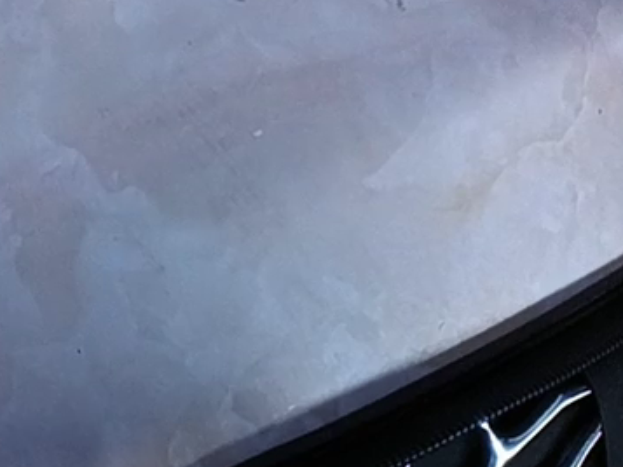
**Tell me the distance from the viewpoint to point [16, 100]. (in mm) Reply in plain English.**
The depth of point [16, 100] is 107 mm.

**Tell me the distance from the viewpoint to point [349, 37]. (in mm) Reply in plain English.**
The depth of point [349, 37] is 129 mm.

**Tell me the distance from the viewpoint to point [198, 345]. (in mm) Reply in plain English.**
The depth of point [198, 345] is 117 mm.

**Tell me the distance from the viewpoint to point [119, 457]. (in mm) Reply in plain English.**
The depth of point [119, 457] is 111 mm.

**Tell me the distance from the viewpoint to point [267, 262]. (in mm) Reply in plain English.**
The depth of point [267, 262] is 122 mm.

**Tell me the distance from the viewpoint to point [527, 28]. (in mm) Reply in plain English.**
The depth of point [527, 28] is 146 mm.

